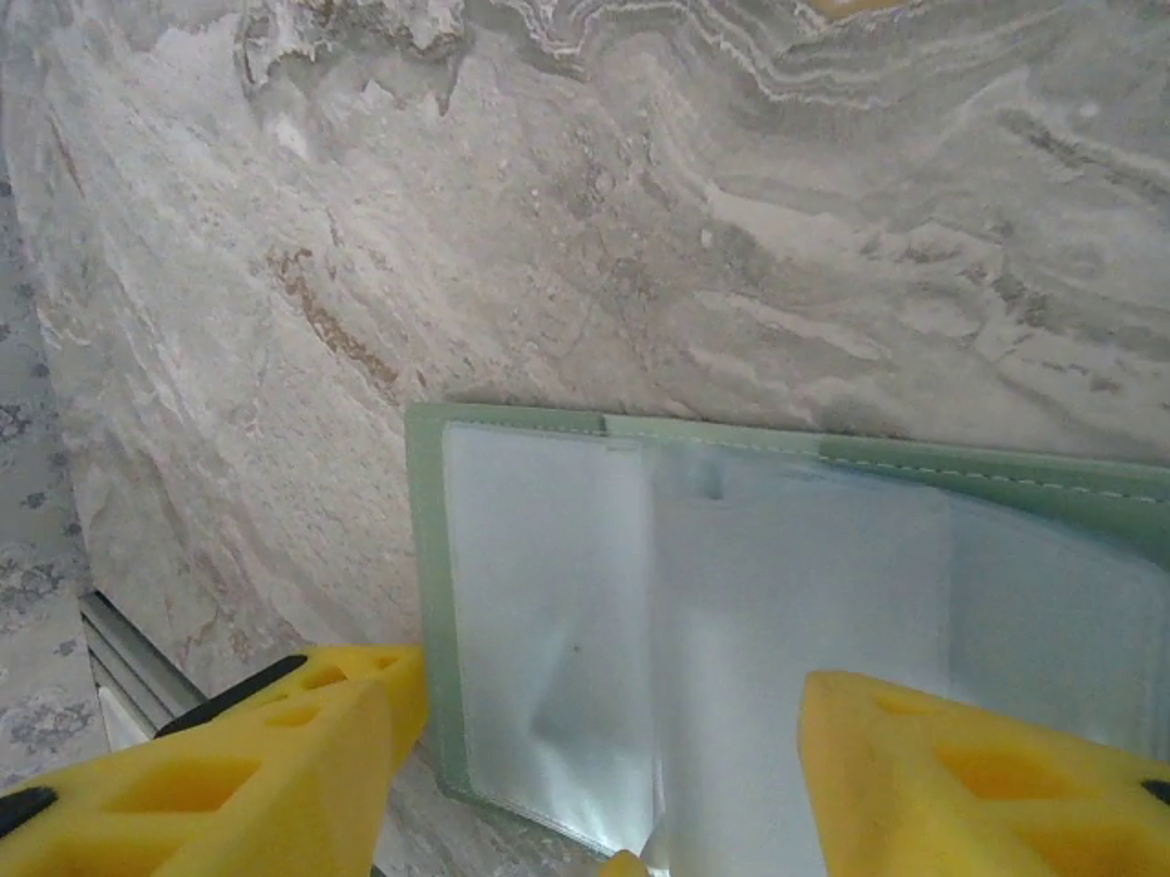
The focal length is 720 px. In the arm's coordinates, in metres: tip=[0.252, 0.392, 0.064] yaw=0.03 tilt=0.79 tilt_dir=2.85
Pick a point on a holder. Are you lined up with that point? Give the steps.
Holder: at (732, 605)
Spot straight below the gripper: (733, 621)
Gap right in the picture ≈ -0.001 m
Gap up in the picture ≈ 0.002 m
Picture right, in the arm's axes = (cos(yaw), sin(yaw)) = (cos(0.03), sin(0.03)) = (1.000, 0.030)
Picture up, in the arm's axes = (-sin(yaw), cos(yaw)) = (-0.030, 1.000)
Move = gap right × picture right + gap up × picture up = -0.001 × (1.000, 0.030) + 0.002 × (-0.030, 1.000) = (-0.001, 0.002) m
New position = tip + move = (0.252, 0.392) + (-0.001, 0.002) = (0.251, 0.394) m
Length of the move = √((-0.001)² + 0.002²) = 0.002 m
Lined up (within 0.02 m)? 0.002 < 0.02, so yes
